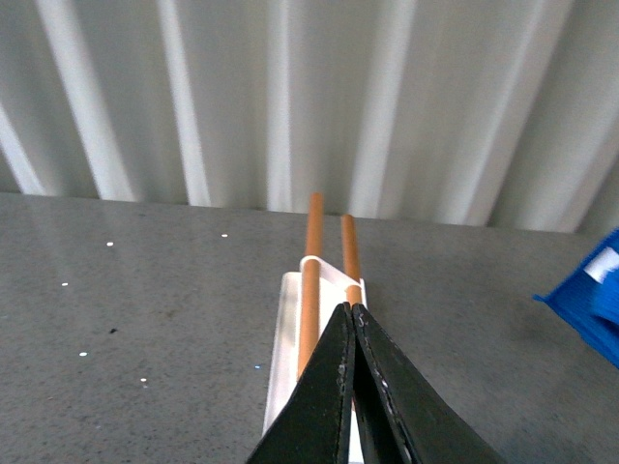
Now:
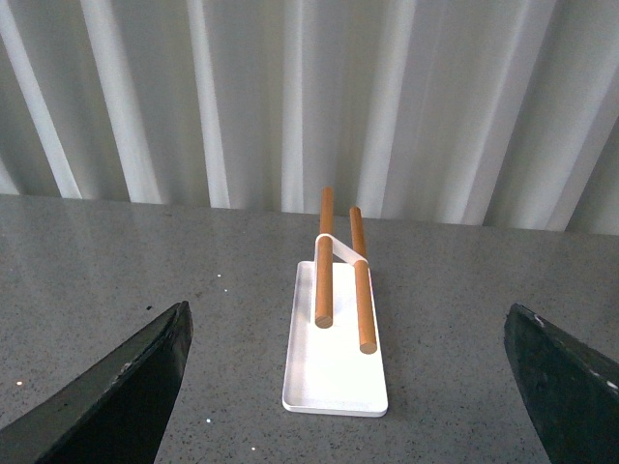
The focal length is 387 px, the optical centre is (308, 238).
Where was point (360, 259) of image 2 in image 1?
[352, 284]
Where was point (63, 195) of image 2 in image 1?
[24, 191]
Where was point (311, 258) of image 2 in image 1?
[299, 270]
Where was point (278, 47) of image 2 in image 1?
[260, 27]
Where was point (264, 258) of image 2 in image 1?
[246, 268]
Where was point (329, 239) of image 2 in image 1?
[316, 262]
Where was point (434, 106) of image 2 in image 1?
[437, 96]
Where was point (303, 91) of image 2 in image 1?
[289, 78]
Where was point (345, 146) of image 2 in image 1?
[337, 139]
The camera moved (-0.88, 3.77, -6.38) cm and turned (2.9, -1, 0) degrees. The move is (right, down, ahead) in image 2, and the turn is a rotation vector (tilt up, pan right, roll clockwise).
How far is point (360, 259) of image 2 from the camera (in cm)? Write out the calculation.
Same point in image 1: (352, 284)
Lens distortion: small
Corrected for the turn = (352, 284) rotated by (-2.9, 1, 0) degrees = (359, 304)
Parallax in y = 304 - 259 = 45 px
Pixels from centre = 304 - 238 = 66 px
Depth = (focal length * move down - pixels from centre * move ahead) / parallax = (387 * 3.77 - 66 * (-6.38)) / 45 = (1458.99 - (-421.08)) / 45 = 1880.07 / 45 = 41.8 cm
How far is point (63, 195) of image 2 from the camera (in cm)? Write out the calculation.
Same point in image 1: (24, 191)
Lens distortion: small
Corrected for the turn = (24, 191) rotated by (-2.9, 1, 0) degrees = (36, 211)
Parallax in x = 36 - 63 = -27 px
Pixels from centre = 36 - 308 = -272 px
Depth = (focal length * move right - pixels from centre * move ahead) / parallax = (387 * (-0.88) - (-272) * (-6.38)) / (-27) = (-340.56 - 1735.36) / (-27) = -2075.92 / (-27) = 76.9 cm
